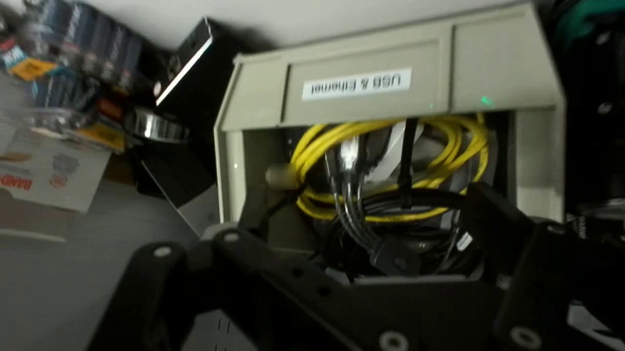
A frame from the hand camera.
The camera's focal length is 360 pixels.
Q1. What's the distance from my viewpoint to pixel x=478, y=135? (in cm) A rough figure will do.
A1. 28 centimeters

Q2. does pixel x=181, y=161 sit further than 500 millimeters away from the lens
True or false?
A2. false

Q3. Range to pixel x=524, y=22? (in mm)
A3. 211 millimeters

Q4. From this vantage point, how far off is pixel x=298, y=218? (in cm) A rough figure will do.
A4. 37 centimeters

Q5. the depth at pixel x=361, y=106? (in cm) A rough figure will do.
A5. 24 centimeters

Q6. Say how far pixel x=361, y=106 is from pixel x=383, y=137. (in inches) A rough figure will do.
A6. 3 inches

